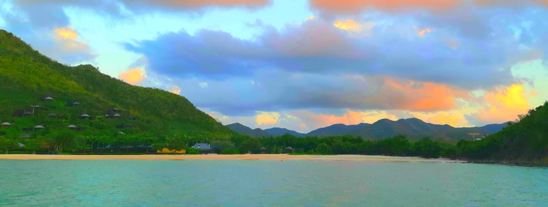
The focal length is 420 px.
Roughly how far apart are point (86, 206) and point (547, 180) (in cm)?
7174

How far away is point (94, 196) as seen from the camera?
44.5m

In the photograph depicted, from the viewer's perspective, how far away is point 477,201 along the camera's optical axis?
4403cm

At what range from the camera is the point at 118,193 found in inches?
1823

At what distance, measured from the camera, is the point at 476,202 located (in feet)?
142

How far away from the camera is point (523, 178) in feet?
249

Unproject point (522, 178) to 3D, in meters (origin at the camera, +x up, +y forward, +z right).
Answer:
(-13.32, 74.81, 43.88)

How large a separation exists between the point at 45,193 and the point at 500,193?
52.8 m

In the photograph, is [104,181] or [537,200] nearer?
[537,200]

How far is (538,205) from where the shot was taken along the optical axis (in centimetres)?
4281

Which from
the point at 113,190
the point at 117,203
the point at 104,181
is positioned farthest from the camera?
the point at 104,181

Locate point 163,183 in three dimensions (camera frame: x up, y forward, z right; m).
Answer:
(-11.07, 58.84, -15.34)

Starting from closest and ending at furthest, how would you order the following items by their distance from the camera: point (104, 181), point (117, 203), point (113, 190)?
1. point (117, 203)
2. point (113, 190)
3. point (104, 181)

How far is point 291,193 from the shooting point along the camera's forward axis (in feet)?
157

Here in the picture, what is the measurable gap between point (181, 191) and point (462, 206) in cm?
2985

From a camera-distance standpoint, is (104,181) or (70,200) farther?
(104,181)

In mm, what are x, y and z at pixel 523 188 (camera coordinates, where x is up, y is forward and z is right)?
(-11808, 58812, 34569)

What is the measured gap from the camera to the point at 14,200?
38531 millimetres

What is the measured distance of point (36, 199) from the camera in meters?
40.3

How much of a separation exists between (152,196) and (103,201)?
17.6ft

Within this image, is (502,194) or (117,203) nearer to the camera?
(117,203)

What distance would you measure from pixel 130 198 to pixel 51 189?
12541 mm

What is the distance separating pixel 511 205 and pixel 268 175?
132ft
